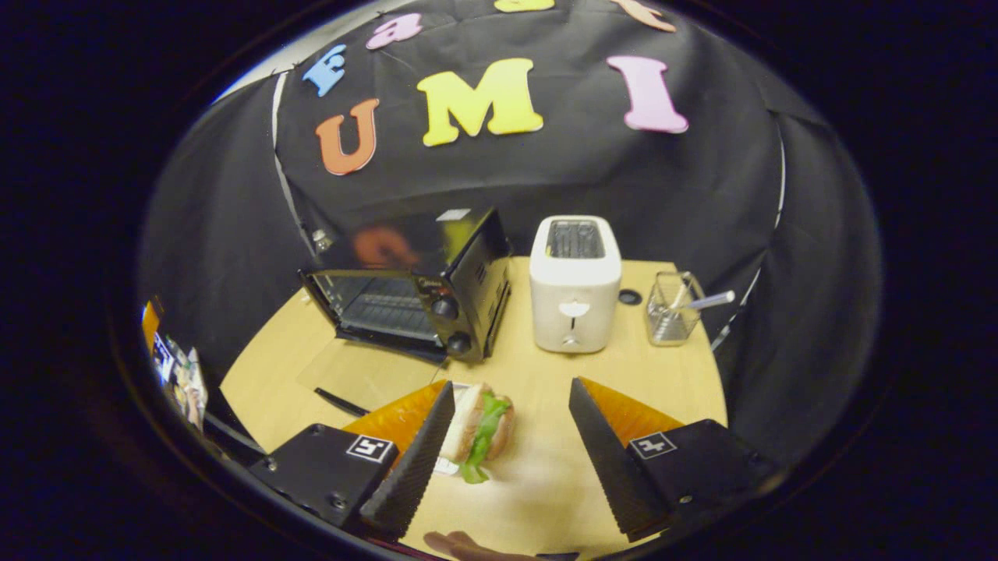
To fit around the white toaster at [570, 324], the fingers should spread 11.1 cm.
The distance from the camera to the white toaster at [570, 324] is 32.4 cm.
